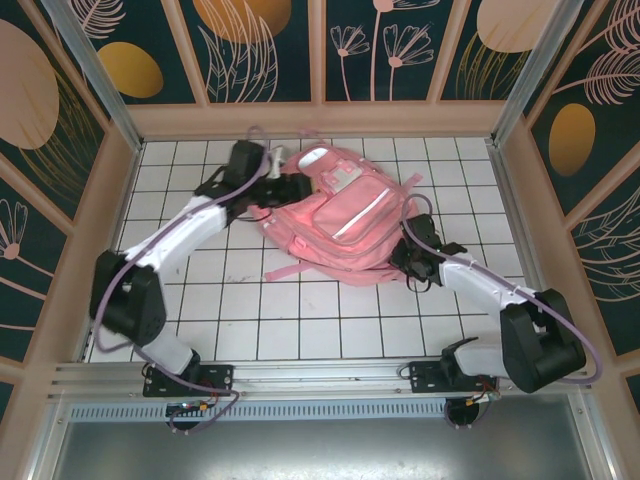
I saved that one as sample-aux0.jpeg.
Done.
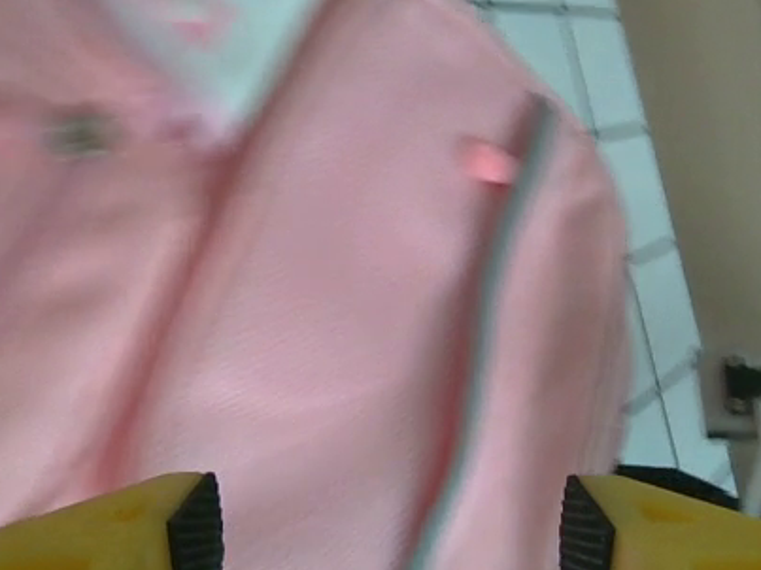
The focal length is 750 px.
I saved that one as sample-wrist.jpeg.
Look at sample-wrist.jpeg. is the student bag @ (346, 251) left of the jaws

yes

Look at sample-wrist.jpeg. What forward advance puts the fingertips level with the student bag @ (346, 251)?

134 millimetres

